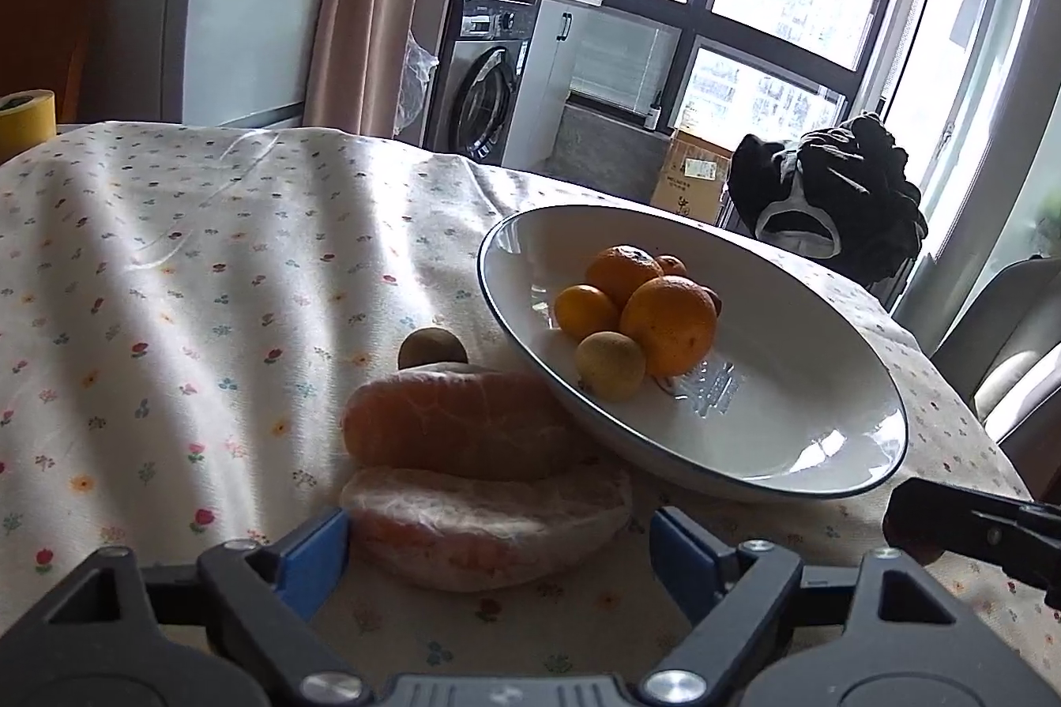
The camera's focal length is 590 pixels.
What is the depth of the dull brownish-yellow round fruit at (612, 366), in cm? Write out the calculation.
True span: about 2.8 cm
Endpoints: (575, 354), (643, 376)
Apparent span = sqrt((643 - 575)^2 + (376 - 354)^2) = 71 px
Depth = focal length * true span / apparent span = 590 * 2.8 / 71 = 23.3 cm
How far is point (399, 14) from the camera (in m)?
1.048
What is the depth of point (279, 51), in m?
0.900
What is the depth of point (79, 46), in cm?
63.3
